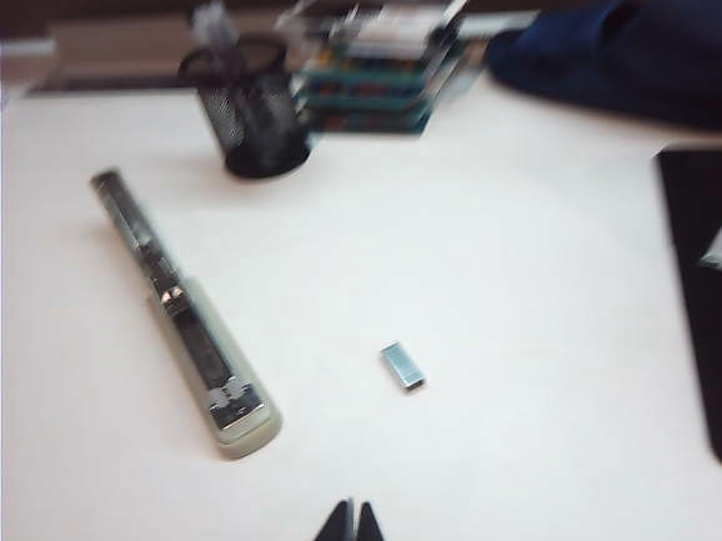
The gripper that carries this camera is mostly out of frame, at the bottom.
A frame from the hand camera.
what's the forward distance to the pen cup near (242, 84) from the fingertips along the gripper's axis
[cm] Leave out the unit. 41.4
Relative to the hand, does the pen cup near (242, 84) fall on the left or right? left
